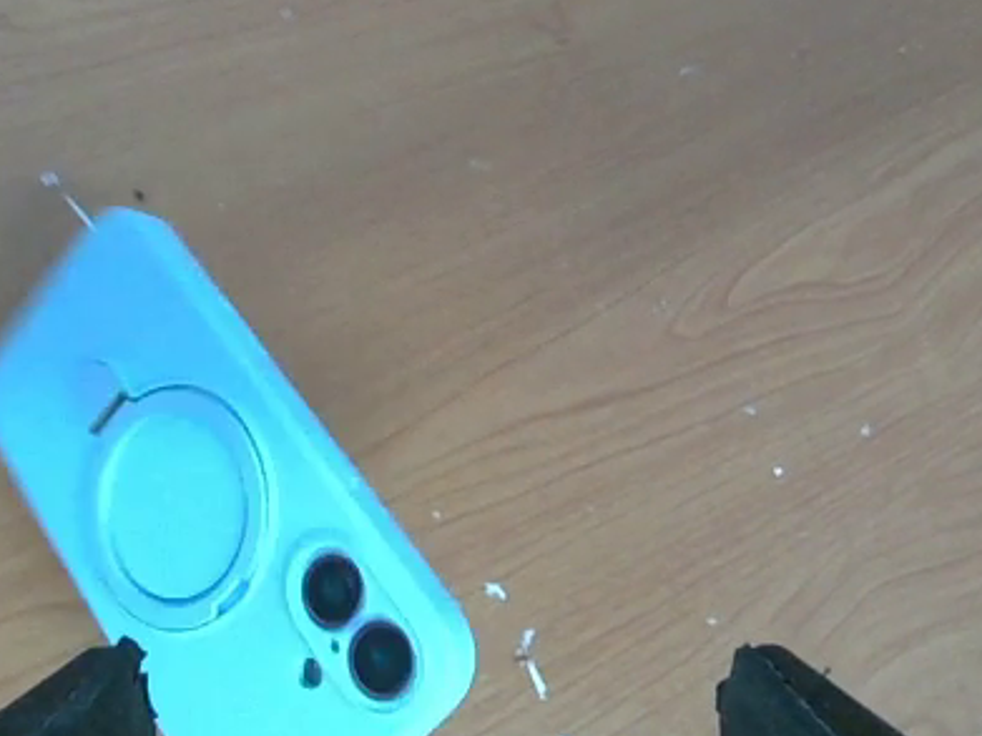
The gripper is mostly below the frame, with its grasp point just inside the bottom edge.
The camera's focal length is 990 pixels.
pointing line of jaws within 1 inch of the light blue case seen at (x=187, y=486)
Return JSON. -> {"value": false}
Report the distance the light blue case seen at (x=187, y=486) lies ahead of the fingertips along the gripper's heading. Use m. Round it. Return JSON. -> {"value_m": 0.12}
